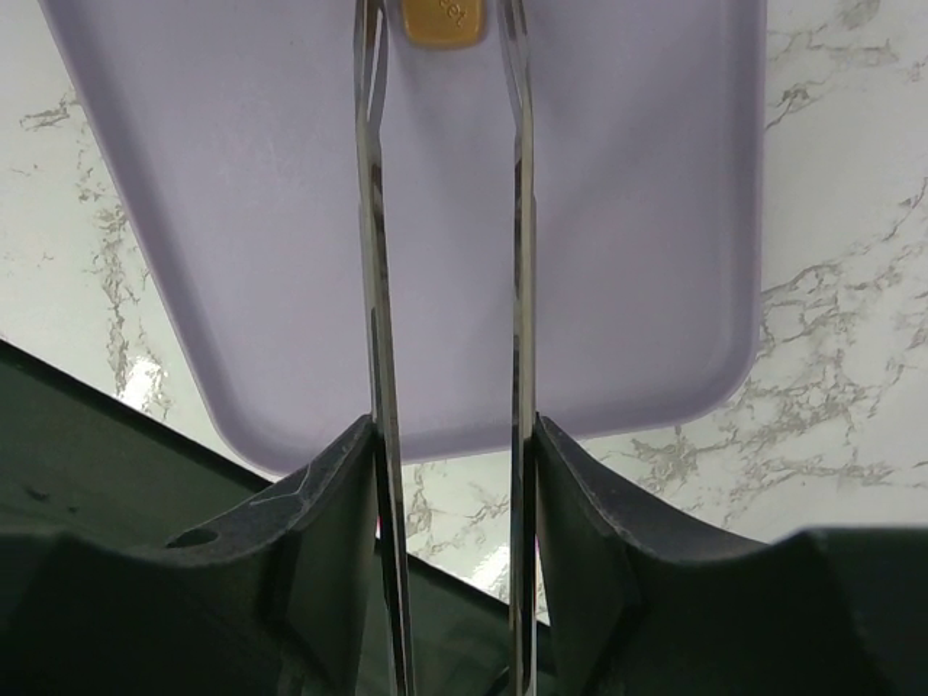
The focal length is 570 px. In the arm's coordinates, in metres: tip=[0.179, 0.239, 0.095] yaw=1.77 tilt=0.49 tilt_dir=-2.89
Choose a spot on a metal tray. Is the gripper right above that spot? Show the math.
Metal tray: pixel (218, 100)
Going straight down, the gripper lands at: (460, 323)
Offset right in the image ≈ -0.084 m
Offset up in the image ≈ 0.083 m
Image right, in the arm's axes = (cos(yaw), sin(yaw)) = (cos(1.77), sin(1.77)) = (-0.198, 0.980)
Image up, in the arm's axes = (-sin(yaw), cos(yaw)) = (-0.980, -0.198)
Move = offset right · image right + offset up · image up = -0.084 · (-0.198, 0.980) + 0.083 · (-0.980, -0.198) = (-0.065, -0.099) m
New position = tip + move = (0.179, 0.239) + (-0.065, -0.099) = (0.114, 0.140) m
Distance to move = √((-0.065)² + (-0.099)²) = 0.118 m
Lined up (within 0.02 m)? 0.118 ≥ 0.02, so no
